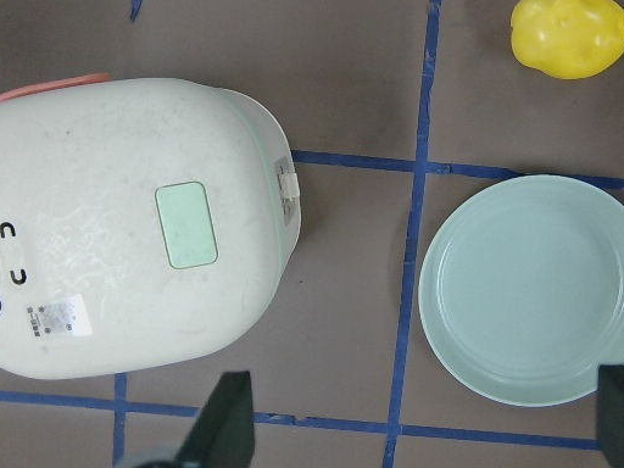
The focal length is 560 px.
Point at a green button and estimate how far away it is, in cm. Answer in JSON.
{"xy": [183, 205], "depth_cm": 29.5}
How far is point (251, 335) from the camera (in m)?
0.499
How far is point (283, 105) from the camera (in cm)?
47.4
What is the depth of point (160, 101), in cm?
29.4
